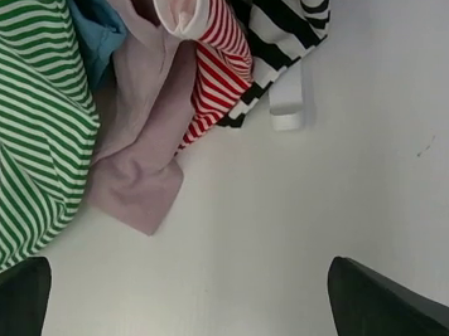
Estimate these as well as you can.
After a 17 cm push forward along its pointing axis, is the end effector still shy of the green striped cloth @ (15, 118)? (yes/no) yes
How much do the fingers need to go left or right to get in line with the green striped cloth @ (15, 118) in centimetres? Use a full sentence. To line the gripper up with the green striped cloth @ (15, 118), it needs to move 14.9 cm left.
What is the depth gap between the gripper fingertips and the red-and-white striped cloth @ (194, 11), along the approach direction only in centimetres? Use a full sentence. In the gripper's forward direction, the gap from the tips to the red-and-white striped cloth @ (194, 11) measures 16.3 cm.
